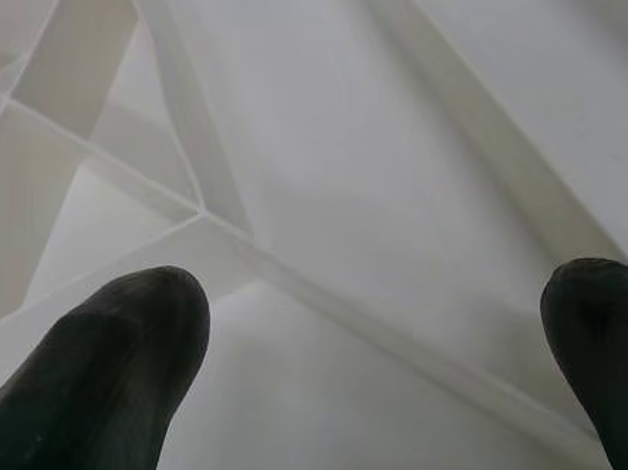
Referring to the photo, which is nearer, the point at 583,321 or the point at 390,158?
the point at 583,321

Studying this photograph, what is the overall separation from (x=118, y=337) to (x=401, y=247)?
77 millimetres

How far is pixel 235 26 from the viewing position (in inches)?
7.43

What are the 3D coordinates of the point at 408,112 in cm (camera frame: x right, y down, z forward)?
(2.4, -3.2, 14.9)

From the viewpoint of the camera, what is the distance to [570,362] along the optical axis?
93 mm

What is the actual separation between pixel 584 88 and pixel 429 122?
3.6 cm

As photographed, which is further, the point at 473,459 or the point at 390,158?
the point at 390,158

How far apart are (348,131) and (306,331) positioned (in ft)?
0.181

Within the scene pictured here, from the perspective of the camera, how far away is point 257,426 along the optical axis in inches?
4.80

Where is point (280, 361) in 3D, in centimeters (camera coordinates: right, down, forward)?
(-0.7, 2.8, 12.9)

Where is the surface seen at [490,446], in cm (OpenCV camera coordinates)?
(3.4, 4.0, 10.8)

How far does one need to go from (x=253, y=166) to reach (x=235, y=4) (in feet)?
0.231

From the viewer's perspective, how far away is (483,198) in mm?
133

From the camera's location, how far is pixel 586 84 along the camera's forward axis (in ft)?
0.436

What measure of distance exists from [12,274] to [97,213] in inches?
1.11

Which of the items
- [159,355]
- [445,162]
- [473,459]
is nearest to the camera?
[159,355]

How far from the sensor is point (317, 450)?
0.118m

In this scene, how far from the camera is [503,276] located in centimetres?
12.2

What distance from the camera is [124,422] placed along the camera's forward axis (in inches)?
2.66

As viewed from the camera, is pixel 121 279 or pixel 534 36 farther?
pixel 534 36

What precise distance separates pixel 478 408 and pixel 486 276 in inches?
1.10

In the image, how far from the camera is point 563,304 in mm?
93

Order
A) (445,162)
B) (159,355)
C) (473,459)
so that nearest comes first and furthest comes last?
(159,355), (473,459), (445,162)
